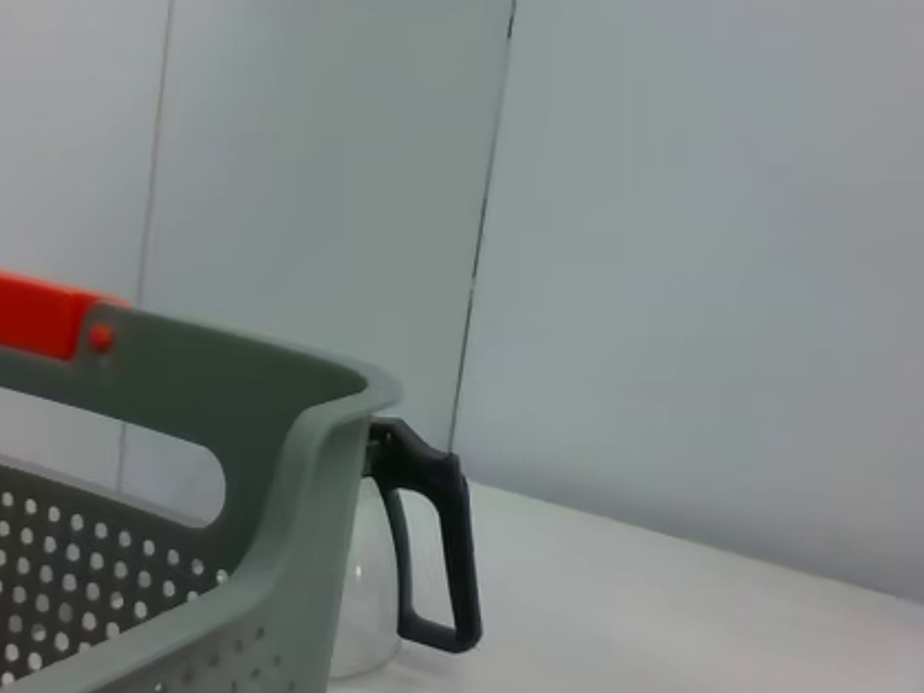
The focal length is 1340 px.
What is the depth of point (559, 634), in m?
0.72
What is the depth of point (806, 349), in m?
0.91
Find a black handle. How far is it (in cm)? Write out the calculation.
Pixel: (402, 462)
Edge pixels: (406, 425), (453, 652)
Size in the image = √((453 - 406)² + (652 - 425)²) = 232 px
Actual size ≈ 10.9 cm
Distance = focal length · actual size / size in the image = 1340 · 10.9 / 232 = 63.0 cm
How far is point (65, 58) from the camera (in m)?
0.60
